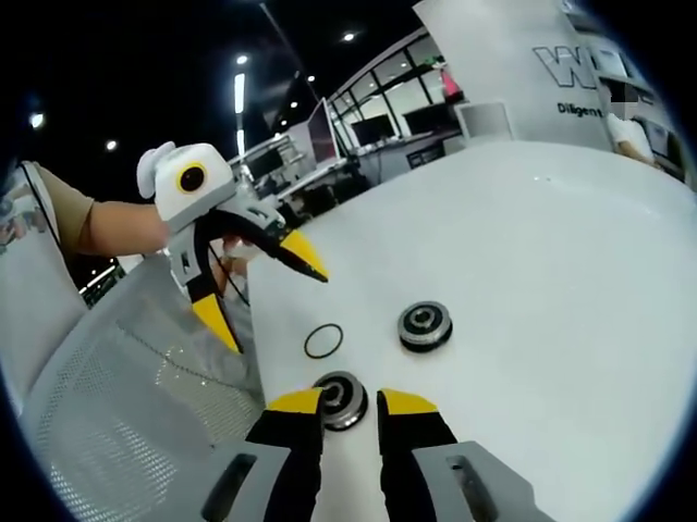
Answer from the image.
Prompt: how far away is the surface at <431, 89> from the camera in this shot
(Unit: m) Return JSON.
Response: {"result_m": 2.405}

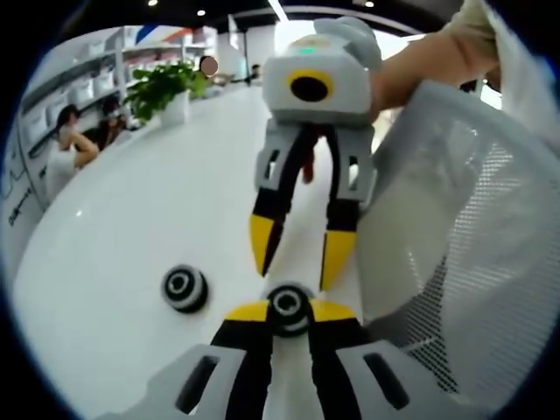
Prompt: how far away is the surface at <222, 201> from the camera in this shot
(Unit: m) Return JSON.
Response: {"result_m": 0.236}

